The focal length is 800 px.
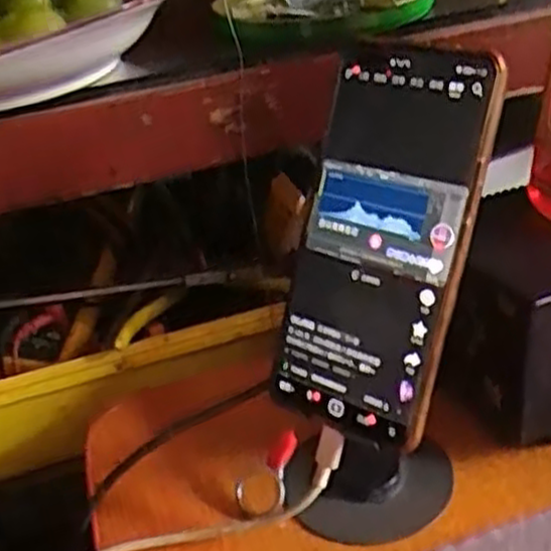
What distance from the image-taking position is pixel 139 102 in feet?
1.36

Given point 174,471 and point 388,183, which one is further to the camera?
point 174,471

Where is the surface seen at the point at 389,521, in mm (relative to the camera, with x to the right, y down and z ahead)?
(54, 117, 381)

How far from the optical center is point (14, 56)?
346mm

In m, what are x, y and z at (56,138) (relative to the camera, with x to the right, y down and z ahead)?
(-0.112, -0.070, 0.408)

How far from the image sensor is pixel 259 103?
0.43m

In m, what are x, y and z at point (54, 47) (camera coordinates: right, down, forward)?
(-0.099, -0.102, 0.357)

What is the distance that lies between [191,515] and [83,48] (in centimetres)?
23.0

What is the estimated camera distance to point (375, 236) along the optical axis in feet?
1.10

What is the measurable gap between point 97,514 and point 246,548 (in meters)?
0.08

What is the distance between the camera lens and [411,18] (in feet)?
1.48

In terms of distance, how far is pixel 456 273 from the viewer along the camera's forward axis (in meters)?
0.32

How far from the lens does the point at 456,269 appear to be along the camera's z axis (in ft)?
1.04

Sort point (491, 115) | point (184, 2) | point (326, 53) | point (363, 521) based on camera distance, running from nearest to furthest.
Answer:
point (491, 115)
point (363, 521)
point (326, 53)
point (184, 2)

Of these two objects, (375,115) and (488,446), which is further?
(375,115)

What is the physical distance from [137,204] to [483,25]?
0.25m

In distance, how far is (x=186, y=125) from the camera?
16.66 inches

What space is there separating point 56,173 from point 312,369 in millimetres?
168

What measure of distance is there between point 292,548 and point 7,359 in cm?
25.8

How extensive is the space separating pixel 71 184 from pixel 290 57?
0.14m

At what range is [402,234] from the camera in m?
0.33

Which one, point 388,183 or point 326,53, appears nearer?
point 388,183

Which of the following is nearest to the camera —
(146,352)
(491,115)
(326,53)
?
(491,115)
